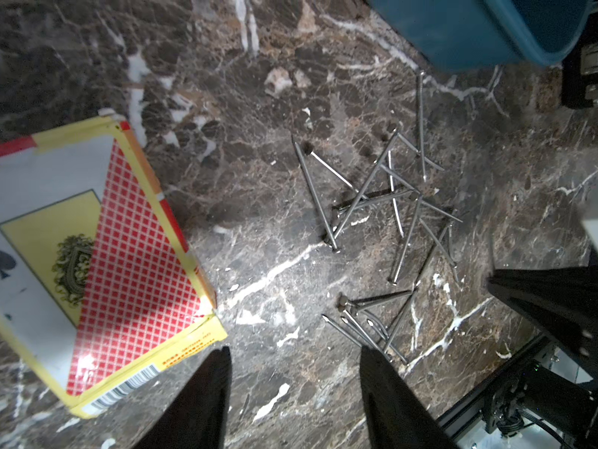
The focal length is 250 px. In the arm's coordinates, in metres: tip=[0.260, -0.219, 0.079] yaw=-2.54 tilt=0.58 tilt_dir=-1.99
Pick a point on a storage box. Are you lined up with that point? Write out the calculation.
Storage box: pixel (480, 35)
Going straight down, the gripper lands at: (244, 291)
Offset right in the image ≈ 0.121 m
Offset up in the image ≈ 0.134 m
Image right, in the arm's axes = (cos(yaw), sin(yaw)) = (cos(-2.54), sin(-2.54)) = (-0.824, -0.566)
Image up, in the arm's axes = (-sin(yaw), cos(yaw)) = (0.566, -0.824)
Move = offset right * image right + offset up * image up = 0.121 * (-0.824, -0.566) + 0.134 * (0.566, -0.824) = (-0.024, -0.179) m
New position = tip + move = (0.260, -0.219) + (-0.024, -0.179) = (0.236, -0.398) m
Distance to move = sqrt((-0.024)^2 + (-0.179)^2) = 0.181 m
Lined up (within 0.02 m)? 0.181 >= 0.02, so no
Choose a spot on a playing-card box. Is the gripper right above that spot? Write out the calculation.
Playing-card box: pixel (72, 252)
Going straight down, the gripper lands at: (244, 291)
Offset right in the image ≈ -0.070 m
Offset up in the image ≈ 0.039 m
Image right, in the arm's axes = (cos(yaw), sin(yaw)) = (cos(-2.54), sin(-2.54)) = (-0.824, -0.566)
Image up, in the arm's axes = (-sin(yaw), cos(yaw)) = (0.566, -0.824)
Move = offset right * image right + offset up * image up = -0.070 * (-0.824, -0.566) + 0.039 * (0.566, -0.824) = (0.080, 0.007) m
New position = tip + move = (0.260, -0.219) + (0.080, 0.007) = (0.340, -0.212) m
Distance to move = sqrt(0.080^2 + 0.007^2) = 0.080 m
Lined up (within 0.02 m)? 0.080 >= 0.02, so no
